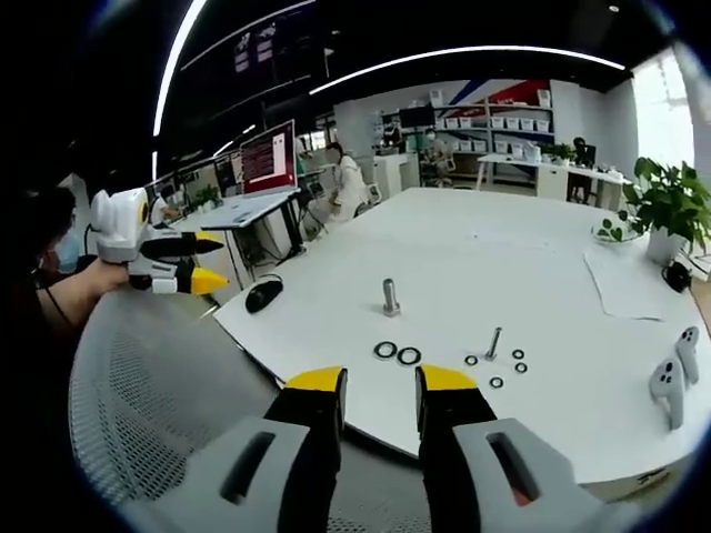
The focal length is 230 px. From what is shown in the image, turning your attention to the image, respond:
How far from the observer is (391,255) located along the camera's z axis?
0.613 metres

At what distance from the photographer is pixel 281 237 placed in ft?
7.756

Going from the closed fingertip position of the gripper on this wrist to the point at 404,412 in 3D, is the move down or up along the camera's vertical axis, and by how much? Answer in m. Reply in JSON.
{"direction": "down", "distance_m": 0.129}

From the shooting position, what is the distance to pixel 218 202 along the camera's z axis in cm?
271.4

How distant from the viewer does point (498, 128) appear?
4179 mm

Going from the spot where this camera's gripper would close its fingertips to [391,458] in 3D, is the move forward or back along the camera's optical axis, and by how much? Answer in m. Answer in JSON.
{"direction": "forward", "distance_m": 0.075}

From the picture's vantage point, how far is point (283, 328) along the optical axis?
0.424 m

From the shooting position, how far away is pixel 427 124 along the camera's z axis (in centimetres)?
367.9

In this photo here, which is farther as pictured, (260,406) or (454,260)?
(454,260)

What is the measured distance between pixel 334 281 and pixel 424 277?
0.207m

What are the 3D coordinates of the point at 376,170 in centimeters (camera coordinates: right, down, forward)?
(6.4, -160.1, 378.3)

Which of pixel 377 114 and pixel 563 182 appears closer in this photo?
pixel 563 182

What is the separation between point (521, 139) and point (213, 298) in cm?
619.8

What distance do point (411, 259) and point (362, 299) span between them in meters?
0.183

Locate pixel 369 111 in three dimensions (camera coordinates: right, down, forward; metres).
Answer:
(-0.085, -4.472, 5.829)

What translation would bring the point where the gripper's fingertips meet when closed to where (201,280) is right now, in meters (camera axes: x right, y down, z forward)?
(-0.216, -0.036, 0.099)

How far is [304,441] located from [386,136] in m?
5.856

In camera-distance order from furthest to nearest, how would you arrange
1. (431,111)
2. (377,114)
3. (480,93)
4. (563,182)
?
(377,114) → (480,93) → (431,111) → (563,182)

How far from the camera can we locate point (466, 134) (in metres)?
4.798

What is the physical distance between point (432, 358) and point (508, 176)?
533.6 cm

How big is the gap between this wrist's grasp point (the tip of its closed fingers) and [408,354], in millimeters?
222

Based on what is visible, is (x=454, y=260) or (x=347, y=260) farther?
(x=347, y=260)

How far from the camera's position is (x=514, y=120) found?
3816mm

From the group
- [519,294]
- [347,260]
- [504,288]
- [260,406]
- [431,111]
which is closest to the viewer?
[260,406]

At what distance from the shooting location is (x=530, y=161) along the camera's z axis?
240.7 cm

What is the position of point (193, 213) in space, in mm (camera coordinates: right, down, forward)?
(-2737, -776, 2775)

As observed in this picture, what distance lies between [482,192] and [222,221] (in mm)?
1146
